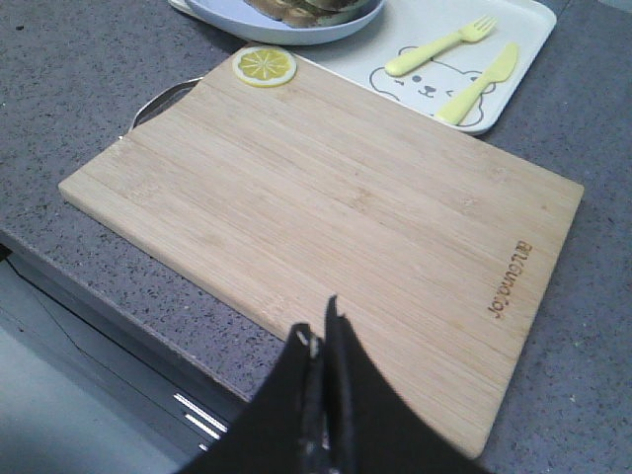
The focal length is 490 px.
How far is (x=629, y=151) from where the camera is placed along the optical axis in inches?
17.87

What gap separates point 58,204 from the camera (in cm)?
36.5

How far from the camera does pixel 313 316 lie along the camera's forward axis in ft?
1.02

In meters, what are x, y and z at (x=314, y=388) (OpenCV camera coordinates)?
(0.000, 0.029, 0.086)

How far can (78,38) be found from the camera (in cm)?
48.5

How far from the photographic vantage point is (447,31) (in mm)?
542

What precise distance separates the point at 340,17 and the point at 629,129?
30.2 cm

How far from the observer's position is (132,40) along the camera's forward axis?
49.0cm

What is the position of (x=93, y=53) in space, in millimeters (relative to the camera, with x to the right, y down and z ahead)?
(-211, -165, 472)

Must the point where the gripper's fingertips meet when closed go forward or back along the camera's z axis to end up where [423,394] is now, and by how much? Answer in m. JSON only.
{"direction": "forward", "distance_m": 0.170}

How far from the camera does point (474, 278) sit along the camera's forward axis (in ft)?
1.10

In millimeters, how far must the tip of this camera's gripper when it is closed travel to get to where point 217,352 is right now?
207

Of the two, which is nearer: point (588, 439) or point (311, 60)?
point (588, 439)

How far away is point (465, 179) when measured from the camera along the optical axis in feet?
1.28

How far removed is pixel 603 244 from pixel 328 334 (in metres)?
0.36

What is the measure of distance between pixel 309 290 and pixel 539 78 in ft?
1.18

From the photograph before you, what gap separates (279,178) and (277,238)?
57 millimetres

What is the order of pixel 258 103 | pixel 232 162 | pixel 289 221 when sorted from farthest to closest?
pixel 258 103 → pixel 232 162 → pixel 289 221

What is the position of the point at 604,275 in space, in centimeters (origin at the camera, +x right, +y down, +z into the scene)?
(21.9, 3.7, 36.7)

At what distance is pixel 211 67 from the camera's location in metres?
0.47

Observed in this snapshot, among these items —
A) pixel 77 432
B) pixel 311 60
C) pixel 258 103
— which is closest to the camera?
pixel 258 103

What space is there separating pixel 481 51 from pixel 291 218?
12.32 inches

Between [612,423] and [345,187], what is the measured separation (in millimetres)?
233

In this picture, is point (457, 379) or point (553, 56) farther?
point (553, 56)

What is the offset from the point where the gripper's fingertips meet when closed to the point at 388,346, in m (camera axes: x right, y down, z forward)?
(0.044, 0.043, 0.186)

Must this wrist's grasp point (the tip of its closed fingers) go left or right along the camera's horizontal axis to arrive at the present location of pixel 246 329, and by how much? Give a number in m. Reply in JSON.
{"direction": "left", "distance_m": 0.047}

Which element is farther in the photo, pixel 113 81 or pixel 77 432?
pixel 77 432
